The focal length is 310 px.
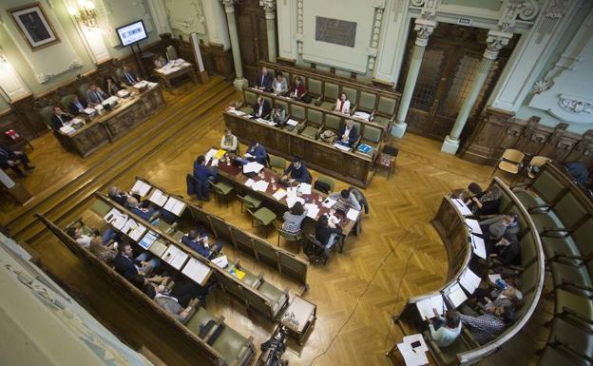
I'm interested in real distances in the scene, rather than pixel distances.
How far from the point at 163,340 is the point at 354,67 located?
7635 millimetres

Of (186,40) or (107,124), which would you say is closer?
(107,124)

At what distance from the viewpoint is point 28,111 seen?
8.09 meters

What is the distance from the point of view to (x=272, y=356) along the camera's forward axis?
3965 mm

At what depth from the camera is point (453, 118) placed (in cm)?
814

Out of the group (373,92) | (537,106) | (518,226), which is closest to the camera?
(518,226)

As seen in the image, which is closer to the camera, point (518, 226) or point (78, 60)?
point (518, 226)

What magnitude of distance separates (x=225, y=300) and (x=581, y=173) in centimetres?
771

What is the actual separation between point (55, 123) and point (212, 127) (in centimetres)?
386

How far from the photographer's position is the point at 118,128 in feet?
28.1

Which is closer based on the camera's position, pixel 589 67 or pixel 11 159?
pixel 589 67

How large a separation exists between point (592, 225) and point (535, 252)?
4.50ft

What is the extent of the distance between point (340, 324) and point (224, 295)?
2.06m

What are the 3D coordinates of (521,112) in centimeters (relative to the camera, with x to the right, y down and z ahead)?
(511, -160, 695)

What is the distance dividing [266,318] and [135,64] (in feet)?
31.1

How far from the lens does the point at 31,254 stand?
579 cm

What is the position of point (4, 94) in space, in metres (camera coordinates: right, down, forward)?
(-7.27, -2.20, 7.59)

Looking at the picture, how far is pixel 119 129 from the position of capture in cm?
861

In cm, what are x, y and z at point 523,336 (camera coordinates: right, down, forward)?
(363, 245, 489)

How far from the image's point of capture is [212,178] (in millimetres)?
6746

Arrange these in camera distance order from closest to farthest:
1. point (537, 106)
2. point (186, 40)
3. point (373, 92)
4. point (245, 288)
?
point (245, 288) < point (537, 106) < point (373, 92) < point (186, 40)

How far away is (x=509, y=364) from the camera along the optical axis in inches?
181

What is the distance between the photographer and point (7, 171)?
294 inches
